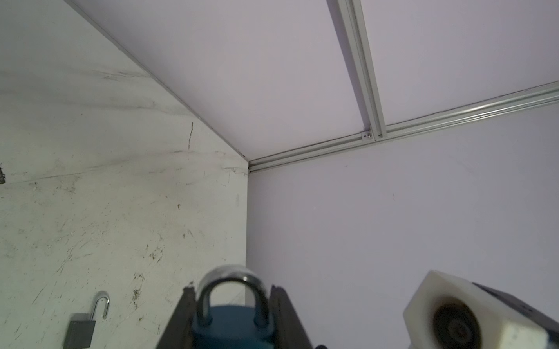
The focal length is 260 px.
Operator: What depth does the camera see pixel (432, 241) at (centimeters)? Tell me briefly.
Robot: From the viewpoint of this photo, pixel (432, 241) is 66.0 centimeters away.
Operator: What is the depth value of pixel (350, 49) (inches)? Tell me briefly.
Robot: In camera coordinates, pixel (350, 49) has a depth of 20.2 inches.
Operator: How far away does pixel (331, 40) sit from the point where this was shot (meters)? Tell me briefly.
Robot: The distance between the lens and pixel (331, 40) is 0.501 meters.
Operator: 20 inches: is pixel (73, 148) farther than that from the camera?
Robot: no
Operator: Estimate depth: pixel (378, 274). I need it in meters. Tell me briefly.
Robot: The distance between the lens and pixel (378, 274) is 0.679 meters.
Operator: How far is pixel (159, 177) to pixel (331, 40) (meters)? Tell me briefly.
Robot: The real-world distance between pixel (159, 177) and pixel (331, 40) is approximately 0.406 meters.
